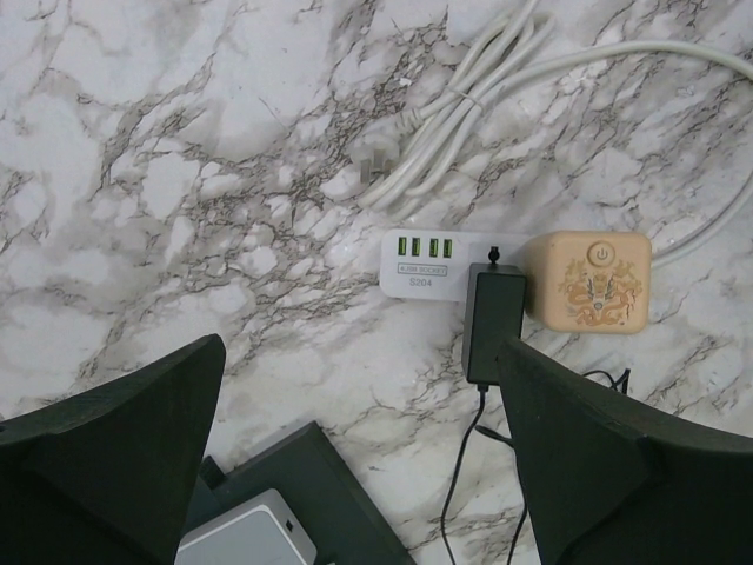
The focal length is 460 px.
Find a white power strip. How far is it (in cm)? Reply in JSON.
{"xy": [425, 264], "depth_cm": 32.2}
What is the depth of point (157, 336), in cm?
38.9
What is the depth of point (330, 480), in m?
0.361
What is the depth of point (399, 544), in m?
0.383
